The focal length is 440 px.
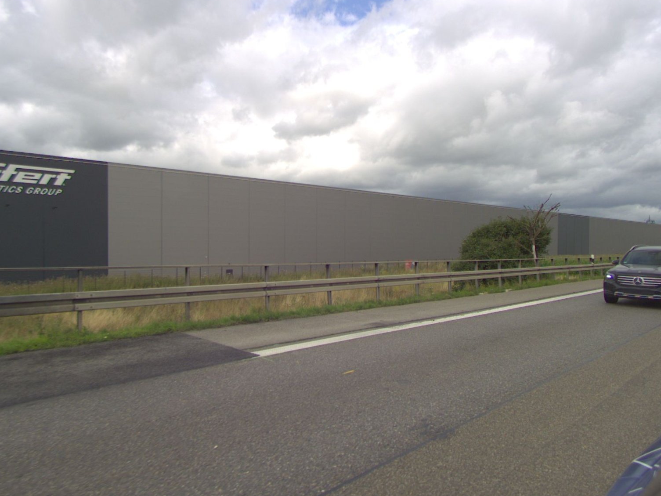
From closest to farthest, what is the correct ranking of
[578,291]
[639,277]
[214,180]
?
1. [639,277]
2. [578,291]
3. [214,180]

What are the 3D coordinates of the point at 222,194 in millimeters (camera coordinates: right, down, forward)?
(-16978, -7987, 67096)

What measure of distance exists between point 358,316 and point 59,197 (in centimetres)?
5462

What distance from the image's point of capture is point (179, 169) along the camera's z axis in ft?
204

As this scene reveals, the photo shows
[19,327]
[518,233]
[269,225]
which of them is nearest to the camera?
[19,327]

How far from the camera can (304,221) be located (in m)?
78.5

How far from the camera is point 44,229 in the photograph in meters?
50.6

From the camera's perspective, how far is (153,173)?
59.5 metres

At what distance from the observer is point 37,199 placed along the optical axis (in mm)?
50058

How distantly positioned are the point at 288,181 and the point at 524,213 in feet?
169

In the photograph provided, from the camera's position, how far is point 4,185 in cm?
4768

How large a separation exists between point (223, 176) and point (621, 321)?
63066mm

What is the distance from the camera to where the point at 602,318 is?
9.91 meters

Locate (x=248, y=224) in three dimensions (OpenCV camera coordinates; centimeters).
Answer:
(-1343, -364, 7046)

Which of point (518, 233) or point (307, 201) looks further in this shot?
point (307, 201)

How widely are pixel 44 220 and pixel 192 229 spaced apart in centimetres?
1930

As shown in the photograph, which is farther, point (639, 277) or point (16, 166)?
point (16, 166)

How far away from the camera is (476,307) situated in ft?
38.0

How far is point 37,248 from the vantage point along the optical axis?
50.1m

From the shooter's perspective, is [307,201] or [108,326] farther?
[307,201]

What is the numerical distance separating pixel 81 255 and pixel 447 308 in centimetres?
5475

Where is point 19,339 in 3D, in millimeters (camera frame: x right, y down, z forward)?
(-13594, 3862, 18062)

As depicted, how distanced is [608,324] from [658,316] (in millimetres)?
2394
